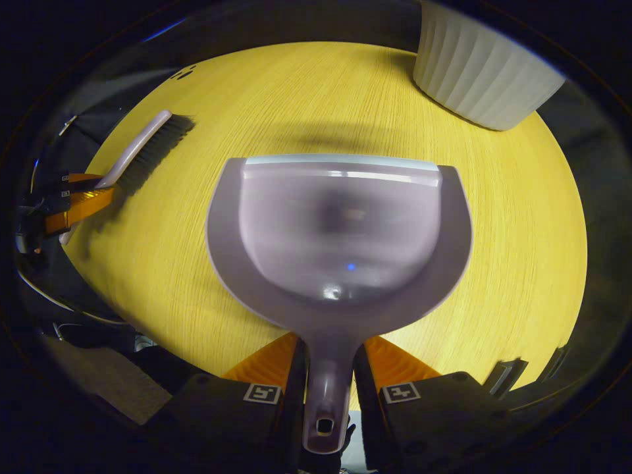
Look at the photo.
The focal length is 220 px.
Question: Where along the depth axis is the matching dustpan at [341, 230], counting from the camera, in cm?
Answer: 16.1 centimetres

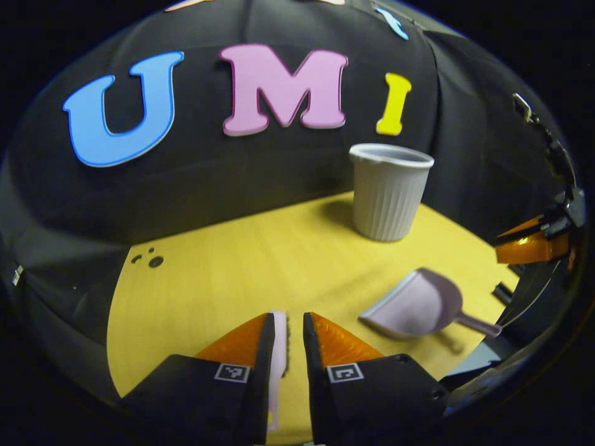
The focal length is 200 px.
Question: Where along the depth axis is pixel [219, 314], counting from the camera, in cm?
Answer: 32.0 centimetres

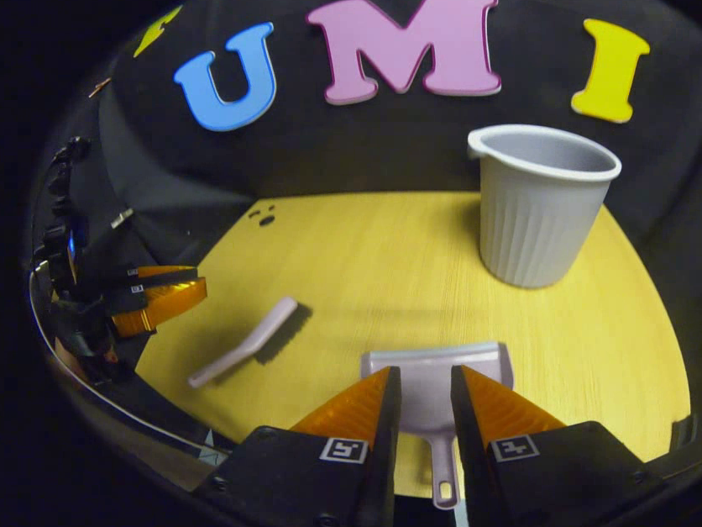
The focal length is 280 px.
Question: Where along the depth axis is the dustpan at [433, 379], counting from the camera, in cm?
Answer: 29.5 centimetres

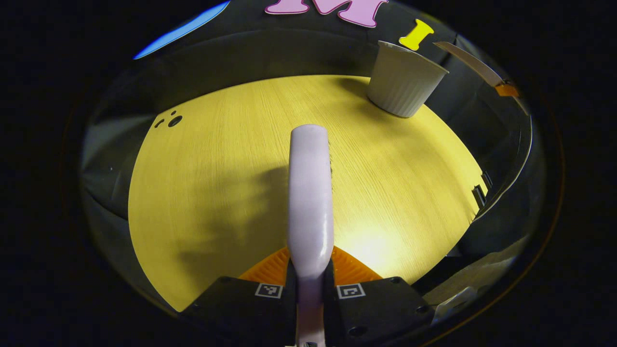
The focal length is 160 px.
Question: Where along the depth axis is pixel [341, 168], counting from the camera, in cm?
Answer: 23.9 centimetres

